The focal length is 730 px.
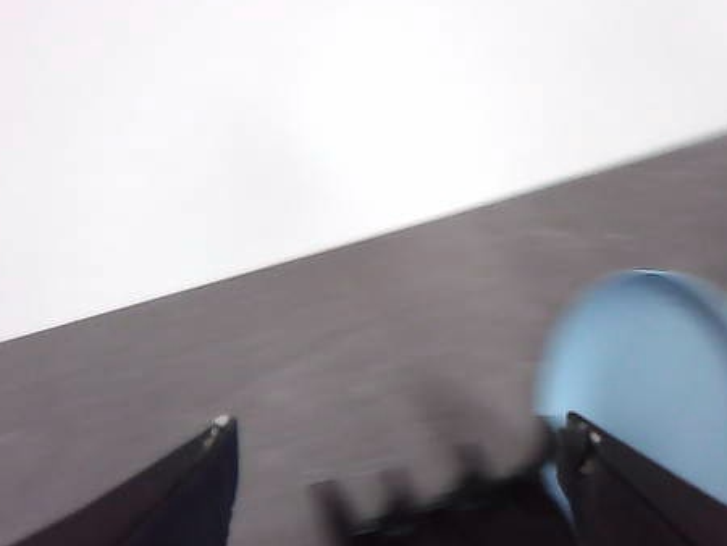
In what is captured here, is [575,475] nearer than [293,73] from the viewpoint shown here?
Yes

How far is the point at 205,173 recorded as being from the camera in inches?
30.39

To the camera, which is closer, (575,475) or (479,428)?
(575,475)

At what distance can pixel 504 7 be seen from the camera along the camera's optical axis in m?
0.757

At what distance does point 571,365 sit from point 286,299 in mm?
349

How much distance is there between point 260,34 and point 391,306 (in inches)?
11.59

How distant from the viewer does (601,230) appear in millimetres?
802

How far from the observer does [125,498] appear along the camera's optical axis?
0.099 meters

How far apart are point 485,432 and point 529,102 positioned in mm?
400

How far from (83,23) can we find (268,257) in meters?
0.304

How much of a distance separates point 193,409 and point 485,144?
17.09 inches

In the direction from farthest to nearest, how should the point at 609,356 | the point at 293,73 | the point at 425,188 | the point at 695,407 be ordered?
the point at 425,188 > the point at 293,73 > the point at 609,356 > the point at 695,407

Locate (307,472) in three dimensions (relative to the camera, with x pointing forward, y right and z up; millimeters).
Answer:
(609, -46, -166)

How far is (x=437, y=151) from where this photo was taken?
83.0 centimetres

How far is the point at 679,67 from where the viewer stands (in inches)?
33.48

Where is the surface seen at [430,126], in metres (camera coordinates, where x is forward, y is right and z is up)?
(0.810, 0.074, 0.161)

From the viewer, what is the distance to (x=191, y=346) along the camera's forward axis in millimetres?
763

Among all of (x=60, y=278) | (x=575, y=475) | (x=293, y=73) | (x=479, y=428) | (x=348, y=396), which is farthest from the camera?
(x=60, y=278)

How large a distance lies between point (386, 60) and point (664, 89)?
35.0 cm

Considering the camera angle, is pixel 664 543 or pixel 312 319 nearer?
pixel 664 543

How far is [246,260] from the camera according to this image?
844 millimetres

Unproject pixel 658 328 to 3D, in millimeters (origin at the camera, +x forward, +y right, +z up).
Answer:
(490, 201, -38)

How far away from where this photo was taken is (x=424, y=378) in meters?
0.673
